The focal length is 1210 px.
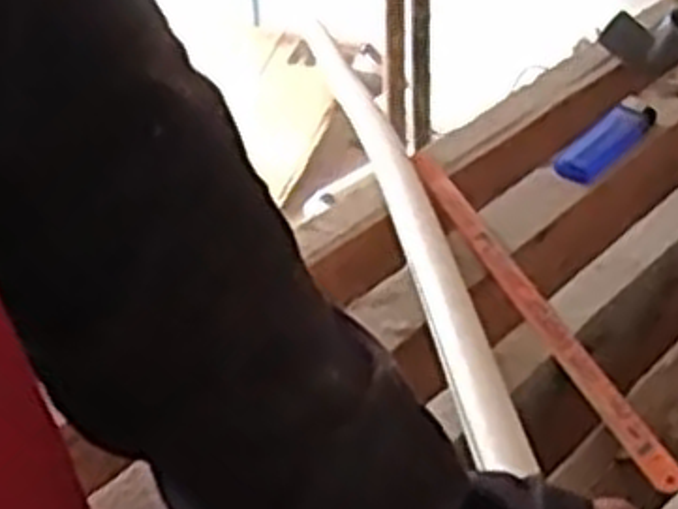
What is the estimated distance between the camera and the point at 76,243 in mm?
356

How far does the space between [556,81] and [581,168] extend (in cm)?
16.3

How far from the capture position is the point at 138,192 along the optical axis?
34.9cm

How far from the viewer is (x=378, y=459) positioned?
0.352m

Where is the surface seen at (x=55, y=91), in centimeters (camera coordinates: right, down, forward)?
(-7.3, -4.4, 34.4)

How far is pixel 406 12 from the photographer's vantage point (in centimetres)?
228.6

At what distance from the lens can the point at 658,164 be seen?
2.173ft

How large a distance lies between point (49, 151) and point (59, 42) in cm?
2.9

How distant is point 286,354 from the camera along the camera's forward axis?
1.178 ft

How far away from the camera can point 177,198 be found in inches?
13.94

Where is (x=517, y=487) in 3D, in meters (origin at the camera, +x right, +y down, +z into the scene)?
(0.055, 0.071, 0.374)

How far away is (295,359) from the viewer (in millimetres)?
359

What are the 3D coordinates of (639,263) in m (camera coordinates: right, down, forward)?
(0.146, 0.006, 0.581)

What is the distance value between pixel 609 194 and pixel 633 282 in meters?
0.093

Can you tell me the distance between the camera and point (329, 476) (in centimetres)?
35.4
